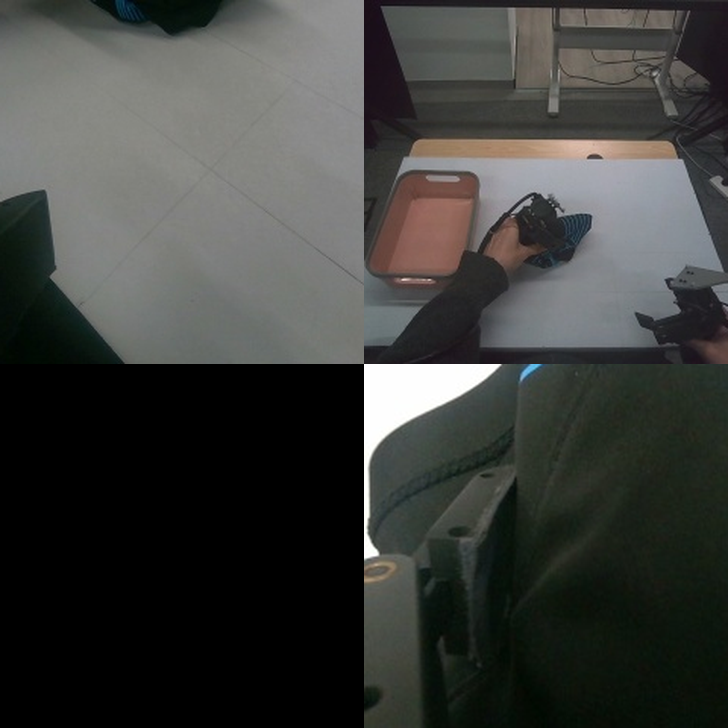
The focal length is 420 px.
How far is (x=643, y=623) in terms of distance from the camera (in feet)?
0.213

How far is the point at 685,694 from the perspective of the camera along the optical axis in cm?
6.4

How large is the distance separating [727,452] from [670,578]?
23 mm

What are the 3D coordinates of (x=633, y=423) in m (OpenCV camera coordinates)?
(0.015, -0.021, 0.068)

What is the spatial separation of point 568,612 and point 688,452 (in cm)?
3.3

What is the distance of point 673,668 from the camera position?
64 mm

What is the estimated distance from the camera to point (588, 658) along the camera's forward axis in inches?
2.69

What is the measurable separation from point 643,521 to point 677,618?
1.6 centimetres

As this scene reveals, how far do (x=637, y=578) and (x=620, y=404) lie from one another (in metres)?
0.030

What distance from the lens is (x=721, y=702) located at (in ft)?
0.204

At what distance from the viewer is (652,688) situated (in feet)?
0.212

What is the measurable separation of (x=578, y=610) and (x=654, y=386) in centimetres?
4.0

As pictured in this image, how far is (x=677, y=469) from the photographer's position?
65 mm

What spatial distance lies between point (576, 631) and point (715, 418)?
0.043 meters

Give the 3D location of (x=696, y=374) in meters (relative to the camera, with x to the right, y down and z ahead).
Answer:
(0.025, -0.029, 0.066)

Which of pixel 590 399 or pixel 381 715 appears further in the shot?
pixel 590 399

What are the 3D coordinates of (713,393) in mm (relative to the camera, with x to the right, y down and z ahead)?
(28, -26, 65)

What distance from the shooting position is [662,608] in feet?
0.210

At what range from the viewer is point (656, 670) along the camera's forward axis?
6.5 cm
